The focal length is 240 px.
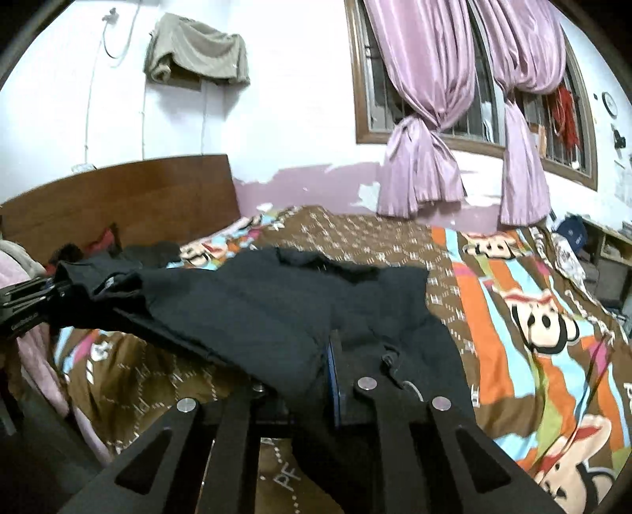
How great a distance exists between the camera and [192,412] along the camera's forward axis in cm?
6.1

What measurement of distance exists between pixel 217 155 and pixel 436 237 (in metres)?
1.363

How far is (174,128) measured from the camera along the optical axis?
3.407 feet

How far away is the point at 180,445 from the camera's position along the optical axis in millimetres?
47

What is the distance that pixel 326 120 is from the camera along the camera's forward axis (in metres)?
1.224

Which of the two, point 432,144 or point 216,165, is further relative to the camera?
point 216,165

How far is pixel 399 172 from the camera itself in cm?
115.6

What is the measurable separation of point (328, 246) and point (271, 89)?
1225mm

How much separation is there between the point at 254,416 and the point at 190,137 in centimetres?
157.9

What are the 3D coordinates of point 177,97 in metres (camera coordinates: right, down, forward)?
(-0.798, -1.054, 0.975)

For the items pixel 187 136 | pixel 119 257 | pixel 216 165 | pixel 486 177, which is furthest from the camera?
pixel 216 165

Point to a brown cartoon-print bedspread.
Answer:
(525, 301)

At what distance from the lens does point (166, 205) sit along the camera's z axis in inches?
40.43

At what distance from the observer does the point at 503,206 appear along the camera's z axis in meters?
1.008

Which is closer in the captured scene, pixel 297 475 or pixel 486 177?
pixel 297 475

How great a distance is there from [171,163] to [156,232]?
0.382m

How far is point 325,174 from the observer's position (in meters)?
1.371

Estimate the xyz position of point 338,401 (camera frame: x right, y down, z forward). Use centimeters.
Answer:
(0.9, 4.2, 7.4)
